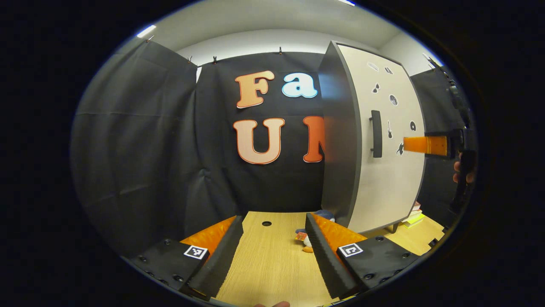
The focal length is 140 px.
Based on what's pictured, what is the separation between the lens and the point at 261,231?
2.029 feet

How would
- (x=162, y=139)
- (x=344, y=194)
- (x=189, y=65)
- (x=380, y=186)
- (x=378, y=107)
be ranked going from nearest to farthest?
1. (x=378, y=107)
2. (x=380, y=186)
3. (x=344, y=194)
4. (x=162, y=139)
5. (x=189, y=65)

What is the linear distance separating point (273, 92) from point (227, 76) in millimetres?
401

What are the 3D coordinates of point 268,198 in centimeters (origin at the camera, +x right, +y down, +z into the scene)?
(-2.0, 32.8, 86.9)

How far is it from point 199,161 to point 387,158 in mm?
951

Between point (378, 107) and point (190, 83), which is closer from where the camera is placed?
point (378, 107)

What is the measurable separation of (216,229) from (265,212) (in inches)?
31.98

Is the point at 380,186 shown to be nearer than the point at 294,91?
Yes

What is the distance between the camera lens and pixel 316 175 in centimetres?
80.3

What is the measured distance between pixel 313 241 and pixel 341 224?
0.39 metres

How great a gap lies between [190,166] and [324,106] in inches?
33.51

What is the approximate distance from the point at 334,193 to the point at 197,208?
31.05 inches

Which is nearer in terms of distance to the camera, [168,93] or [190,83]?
[168,93]

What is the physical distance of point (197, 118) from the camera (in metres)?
0.77

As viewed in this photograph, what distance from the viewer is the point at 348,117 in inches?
14.60

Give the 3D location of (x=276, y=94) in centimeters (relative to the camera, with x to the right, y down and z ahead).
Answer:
(3.1, -45.6, 81.9)

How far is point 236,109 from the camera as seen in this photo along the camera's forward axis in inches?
32.97

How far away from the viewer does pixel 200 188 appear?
30.06 inches

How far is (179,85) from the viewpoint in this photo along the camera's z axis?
0.61m

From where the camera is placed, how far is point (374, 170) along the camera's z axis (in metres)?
0.32

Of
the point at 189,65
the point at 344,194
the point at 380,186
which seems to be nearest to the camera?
the point at 380,186

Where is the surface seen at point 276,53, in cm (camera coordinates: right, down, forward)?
(3.8, -94.2, 81.7)

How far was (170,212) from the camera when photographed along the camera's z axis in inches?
20.60
